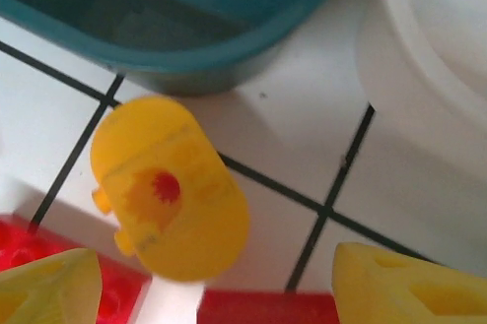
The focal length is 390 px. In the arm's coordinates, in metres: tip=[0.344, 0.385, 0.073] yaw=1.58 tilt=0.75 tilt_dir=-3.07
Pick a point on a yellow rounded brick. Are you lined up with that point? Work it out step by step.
Yellow rounded brick: pixel (172, 198)
Going straight down, the gripper lands at: (219, 260)
Error right in the picture ≈ -0.015 m
Error up in the picture ≈ 0.018 m
Picture right, in the arm's axes = (cos(yaw), sin(yaw)) = (cos(1.58), sin(1.58)) = (-0.009, 1.000)
Picture up, in the arm's axes = (-sin(yaw), cos(yaw)) = (-1.000, -0.009)
Move = error right · picture right + error up · picture up = -0.015 · (-0.009, 1.000) + 0.018 · (-1.000, -0.009) = (-0.018, -0.015) m
Target = tip + move = (0.344, 0.385) + (-0.018, -0.015) = (0.326, 0.370) m
Length of the move = √((-0.018)² + (-0.015)²) = 0.023 m
Lined up (within 0.02 m)? 0.023 ≥ 0.02, so no
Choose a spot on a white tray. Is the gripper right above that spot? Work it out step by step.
White tray: pixel (452, 31)
Going straight down, the gripper lands at: (219, 260)
Error right in the picture ≈ 0.098 m
Error up in the picture ≈ 0.087 m
Picture right, in the arm's axes = (cos(yaw), sin(yaw)) = (cos(1.58), sin(1.58)) = (-0.009, 1.000)
Picture up, in the arm's axes = (-sin(yaw), cos(yaw)) = (-1.000, -0.009)
Move = error right · picture right + error up · picture up = 0.098 · (-0.009, 1.000) + 0.087 · (-1.000, -0.009) = (-0.088, 0.097) m
Target = tip + move = (0.344, 0.385) + (-0.088, 0.097) = (0.256, 0.482) m
Length of the move = √((-0.088)² + 0.097²) = 0.131 m
Lined up (within 0.02 m)? 0.131 ≥ 0.02, so no
